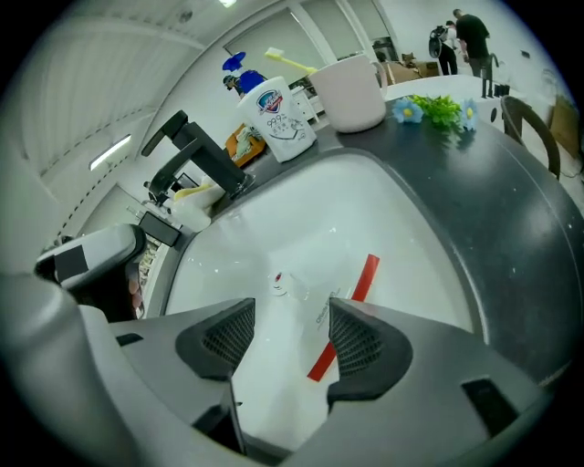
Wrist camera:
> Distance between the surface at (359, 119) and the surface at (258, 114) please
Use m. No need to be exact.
0.13
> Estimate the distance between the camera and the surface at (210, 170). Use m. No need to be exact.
0.21
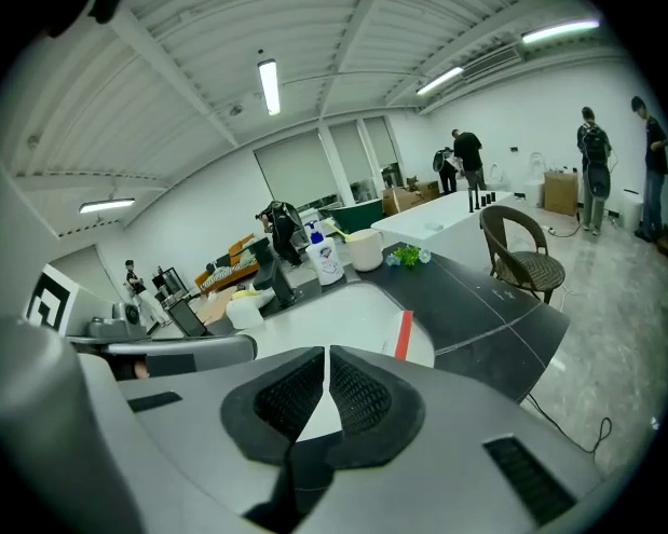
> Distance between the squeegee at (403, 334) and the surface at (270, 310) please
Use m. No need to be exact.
0.34
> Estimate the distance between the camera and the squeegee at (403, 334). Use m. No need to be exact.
0.22
